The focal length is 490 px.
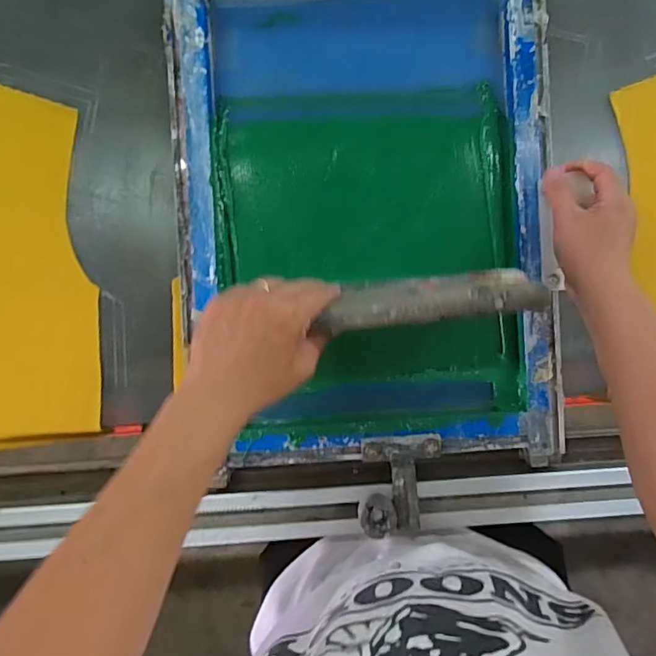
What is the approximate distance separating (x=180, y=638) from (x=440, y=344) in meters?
1.333

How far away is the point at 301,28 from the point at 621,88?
1.221ft

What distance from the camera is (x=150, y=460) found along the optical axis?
1.101ft

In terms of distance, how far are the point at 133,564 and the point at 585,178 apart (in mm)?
499

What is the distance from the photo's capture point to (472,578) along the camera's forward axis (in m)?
0.384

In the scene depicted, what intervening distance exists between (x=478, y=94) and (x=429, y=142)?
0.262 feet

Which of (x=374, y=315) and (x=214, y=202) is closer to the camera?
(x=374, y=315)

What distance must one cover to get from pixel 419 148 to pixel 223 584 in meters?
1.401

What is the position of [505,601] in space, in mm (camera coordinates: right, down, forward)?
(131, 200, 363)

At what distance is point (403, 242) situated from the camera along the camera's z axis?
1.783 ft

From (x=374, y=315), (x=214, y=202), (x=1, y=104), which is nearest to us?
(x=374, y=315)

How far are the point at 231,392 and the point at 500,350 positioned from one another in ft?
1.044

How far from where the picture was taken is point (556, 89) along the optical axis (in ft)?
1.785

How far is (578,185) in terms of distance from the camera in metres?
0.471

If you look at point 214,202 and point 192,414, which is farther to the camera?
point 214,202

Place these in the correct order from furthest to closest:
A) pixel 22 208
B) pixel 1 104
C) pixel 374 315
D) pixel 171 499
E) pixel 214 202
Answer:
pixel 22 208 > pixel 1 104 > pixel 214 202 > pixel 374 315 > pixel 171 499

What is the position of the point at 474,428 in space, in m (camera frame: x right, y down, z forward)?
(0.159, 0.108, 0.528)

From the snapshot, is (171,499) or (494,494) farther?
(494,494)

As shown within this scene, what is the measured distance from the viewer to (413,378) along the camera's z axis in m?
0.552

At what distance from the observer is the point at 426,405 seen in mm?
556

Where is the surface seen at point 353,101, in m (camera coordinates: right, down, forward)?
(0.029, -0.255, 0.541)

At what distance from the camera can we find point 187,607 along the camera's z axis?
4.777 feet

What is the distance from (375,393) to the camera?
55.9 centimetres
